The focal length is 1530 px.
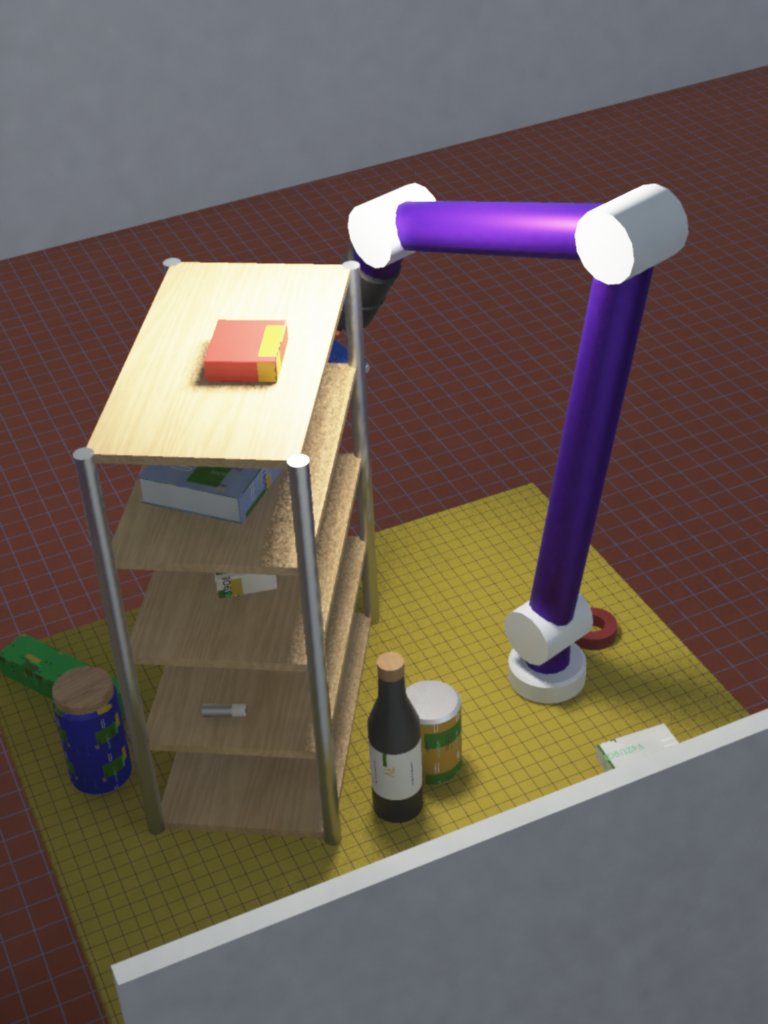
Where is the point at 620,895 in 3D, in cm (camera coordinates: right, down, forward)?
(21.6, 35.1, 140.2)

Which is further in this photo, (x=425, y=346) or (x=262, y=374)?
(x=425, y=346)

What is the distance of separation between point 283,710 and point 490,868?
20.12 inches

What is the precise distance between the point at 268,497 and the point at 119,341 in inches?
99.48

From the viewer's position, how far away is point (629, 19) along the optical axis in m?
5.01

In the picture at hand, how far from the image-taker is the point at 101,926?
5.581 ft

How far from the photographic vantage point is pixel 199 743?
1.72 metres

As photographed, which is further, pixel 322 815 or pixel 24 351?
pixel 24 351

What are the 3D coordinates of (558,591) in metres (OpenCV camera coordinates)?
(0.210, 0.096, 1.844)

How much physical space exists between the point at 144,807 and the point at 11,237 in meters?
2.99

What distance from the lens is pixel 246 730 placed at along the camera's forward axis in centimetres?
173.3

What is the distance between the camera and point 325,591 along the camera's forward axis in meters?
1.71

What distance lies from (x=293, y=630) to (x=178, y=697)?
0.659ft

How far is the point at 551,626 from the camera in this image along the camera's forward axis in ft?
6.18

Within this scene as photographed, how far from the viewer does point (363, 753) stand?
6.211ft

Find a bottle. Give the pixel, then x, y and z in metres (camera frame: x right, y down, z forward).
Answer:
(394, 746), at (0.012, 0.264, 1.724)

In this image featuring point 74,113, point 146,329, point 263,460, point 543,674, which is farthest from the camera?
point 74,113

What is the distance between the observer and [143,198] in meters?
4.55

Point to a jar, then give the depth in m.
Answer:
(91, 730), 1.785 m
